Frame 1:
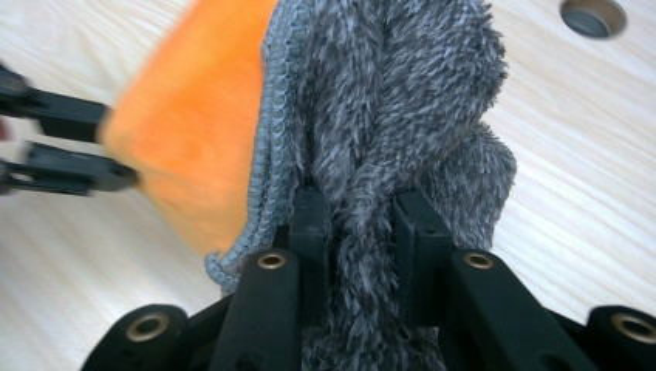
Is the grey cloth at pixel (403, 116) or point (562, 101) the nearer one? the grey cloth at pixel (403, 116)
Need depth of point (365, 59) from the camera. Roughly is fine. 4 in
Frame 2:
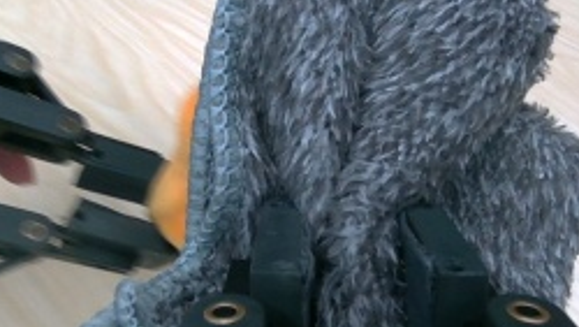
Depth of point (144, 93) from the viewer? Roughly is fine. 12 in
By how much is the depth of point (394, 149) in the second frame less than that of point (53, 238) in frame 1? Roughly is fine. 5 in
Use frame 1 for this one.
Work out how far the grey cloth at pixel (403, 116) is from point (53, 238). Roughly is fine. 9 in
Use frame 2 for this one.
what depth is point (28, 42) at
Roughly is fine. 13 in
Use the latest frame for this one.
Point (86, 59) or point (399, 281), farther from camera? point (86, 59)
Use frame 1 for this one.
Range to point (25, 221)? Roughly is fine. 8 in
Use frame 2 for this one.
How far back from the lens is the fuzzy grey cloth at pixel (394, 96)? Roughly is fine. 4 in
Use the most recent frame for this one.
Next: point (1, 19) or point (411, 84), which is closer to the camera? point (411, 84)
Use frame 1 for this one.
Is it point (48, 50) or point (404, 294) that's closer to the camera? point (404, 294)
